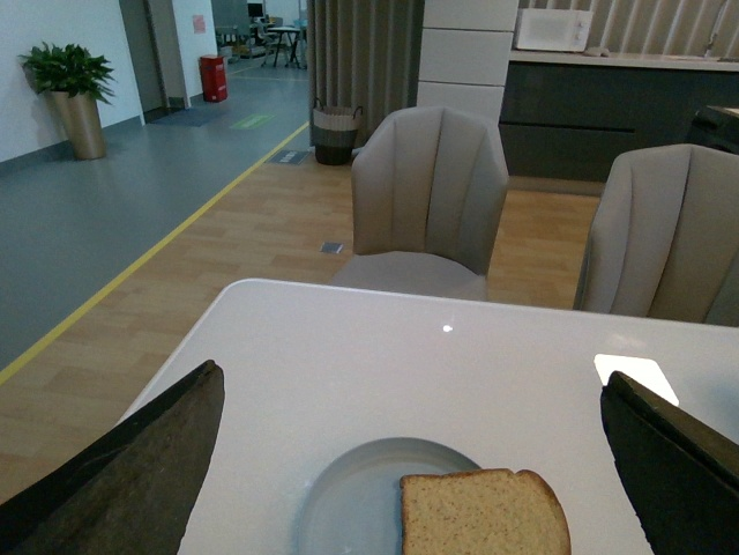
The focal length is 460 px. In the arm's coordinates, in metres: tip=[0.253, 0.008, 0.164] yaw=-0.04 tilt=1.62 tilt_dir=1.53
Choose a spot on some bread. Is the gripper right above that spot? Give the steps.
Bread: pixel (483, 513)
Where the gripper would land: below the picture
Gap right in the picture ≈ 0.098 m
Gap up in the picture ≈ 0.180 m
Picture right, in the arm's axes = (cos(yaw), sin(yaw)) = (cos(-0.04), sin(-0.04)) = (0.999, -0.040)
Picture up, in the arm's axes = (-sin(yaw), cos(yaw)) = (0.040, 0.999)
Move = gap right × picture right + gap up × picture up = 0.098 × (0.999, -0.040) + 0.180 × (0.040, 0.999) = (0.105, 0.176) m
New position = tip + move = (0.253, 0.008) + (0.105, 0.176) = (0.358, 0.184) m
Length of the move = √(0.105² + 0.176²) = 0.205 m
Lined up (within 0.02 m)? 0.205 ≥ 0.02, so no
